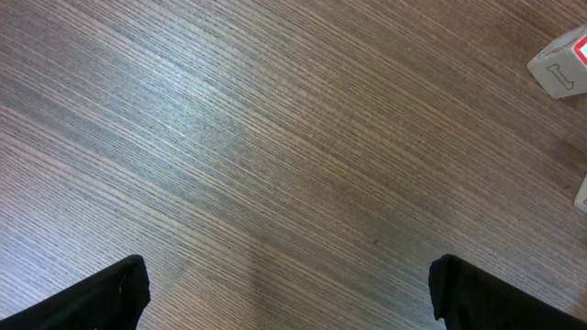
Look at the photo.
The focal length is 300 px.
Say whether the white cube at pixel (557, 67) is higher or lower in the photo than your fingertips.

higher

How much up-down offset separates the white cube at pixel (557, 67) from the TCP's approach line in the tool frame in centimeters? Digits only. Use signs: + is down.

-4.8

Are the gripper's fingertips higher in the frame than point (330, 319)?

yes

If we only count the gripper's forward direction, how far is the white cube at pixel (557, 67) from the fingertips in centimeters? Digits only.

11.4

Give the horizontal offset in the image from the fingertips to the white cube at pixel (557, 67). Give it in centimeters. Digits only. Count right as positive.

15.8

